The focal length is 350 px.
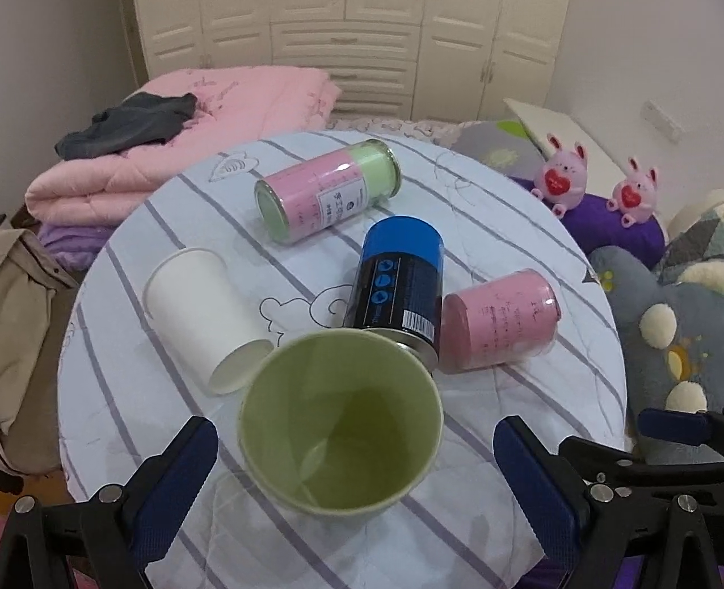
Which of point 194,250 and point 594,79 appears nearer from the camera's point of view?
point 194,250

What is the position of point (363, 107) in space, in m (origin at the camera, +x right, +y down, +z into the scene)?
(0.014, -1.080, 1.822)

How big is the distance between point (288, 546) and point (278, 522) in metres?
0.02

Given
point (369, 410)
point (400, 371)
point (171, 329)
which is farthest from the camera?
point (171, 329)

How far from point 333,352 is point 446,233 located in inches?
9.10

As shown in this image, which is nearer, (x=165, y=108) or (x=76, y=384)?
(x=76, y=384)

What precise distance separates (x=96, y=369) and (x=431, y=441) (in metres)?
0.27

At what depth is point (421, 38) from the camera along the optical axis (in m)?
1.48

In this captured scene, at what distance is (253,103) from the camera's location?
0.99 meters

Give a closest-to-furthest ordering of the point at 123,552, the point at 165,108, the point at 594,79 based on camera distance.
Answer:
1. the point at 123,552
2. the point at 165,108
3. the point at 594,79

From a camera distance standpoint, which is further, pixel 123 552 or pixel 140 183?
pixel 140 183

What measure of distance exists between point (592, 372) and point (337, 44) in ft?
6.32

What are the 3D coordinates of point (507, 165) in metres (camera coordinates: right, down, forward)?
(0.470, -0.423, 1.015)

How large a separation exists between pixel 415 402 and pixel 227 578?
0.16m

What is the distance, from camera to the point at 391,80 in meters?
1.69

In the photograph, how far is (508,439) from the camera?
0.10 m

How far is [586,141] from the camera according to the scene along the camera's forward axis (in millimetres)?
1232

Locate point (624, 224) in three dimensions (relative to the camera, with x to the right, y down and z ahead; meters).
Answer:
(0.609, -0.175, 0.636)

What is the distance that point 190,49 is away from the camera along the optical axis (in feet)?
4.80

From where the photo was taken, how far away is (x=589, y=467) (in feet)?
0.39

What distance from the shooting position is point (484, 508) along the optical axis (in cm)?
18.3

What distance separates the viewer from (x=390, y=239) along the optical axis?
250mm

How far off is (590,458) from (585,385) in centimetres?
14.3
